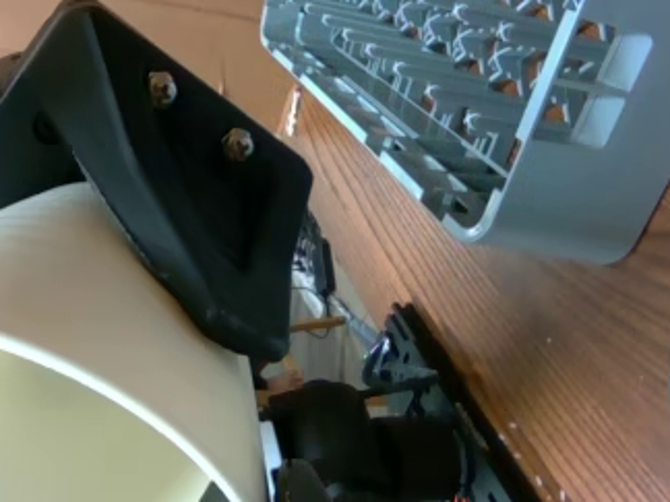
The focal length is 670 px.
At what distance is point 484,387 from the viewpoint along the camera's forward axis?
0.529m

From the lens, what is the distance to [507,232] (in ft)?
1.273

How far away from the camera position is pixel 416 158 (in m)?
0.481

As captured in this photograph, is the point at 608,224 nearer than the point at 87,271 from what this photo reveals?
No

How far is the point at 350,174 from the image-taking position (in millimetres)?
763

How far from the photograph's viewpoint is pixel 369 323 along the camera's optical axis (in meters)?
0.695

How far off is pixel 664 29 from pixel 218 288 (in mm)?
322

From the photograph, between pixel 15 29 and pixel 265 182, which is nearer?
pixel 265 182

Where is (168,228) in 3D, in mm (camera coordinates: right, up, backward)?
(-26, 4, -104)

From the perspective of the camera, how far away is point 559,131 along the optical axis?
0.368 metres

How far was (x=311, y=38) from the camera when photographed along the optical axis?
76.2 cm

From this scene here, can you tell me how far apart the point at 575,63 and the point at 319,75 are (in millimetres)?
361

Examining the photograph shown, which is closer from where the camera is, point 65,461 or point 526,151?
point 65,461

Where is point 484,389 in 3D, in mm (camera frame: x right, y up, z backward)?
(113, -106, -528)

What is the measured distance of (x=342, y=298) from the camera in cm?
75.3

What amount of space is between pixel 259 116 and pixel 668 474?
2.574ft

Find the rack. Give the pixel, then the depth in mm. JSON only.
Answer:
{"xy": [520, 25], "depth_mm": 483}

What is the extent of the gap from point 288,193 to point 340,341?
0.605 meters
